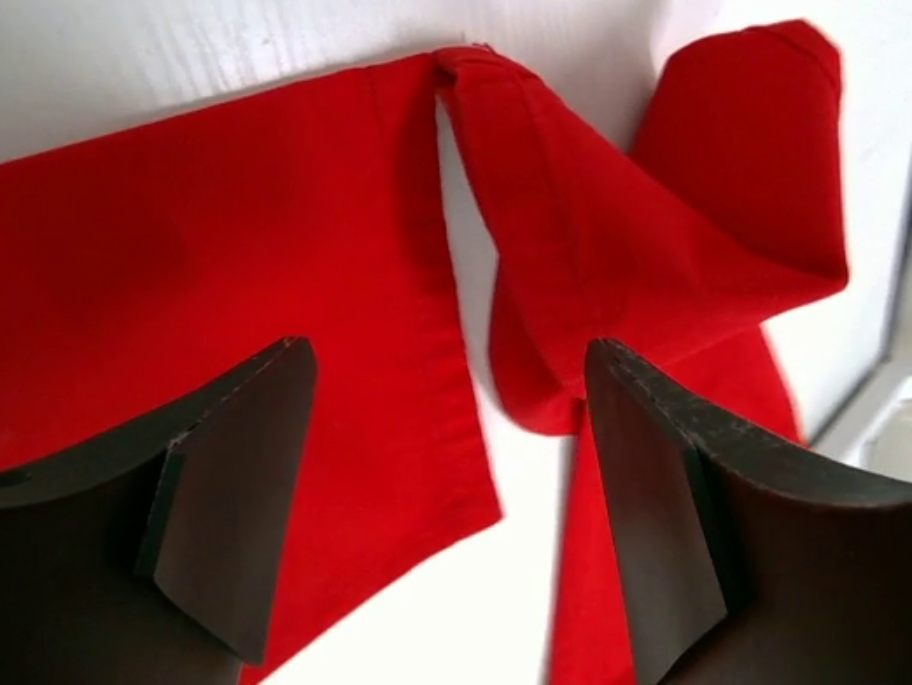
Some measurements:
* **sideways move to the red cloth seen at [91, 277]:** 3 inches to the left
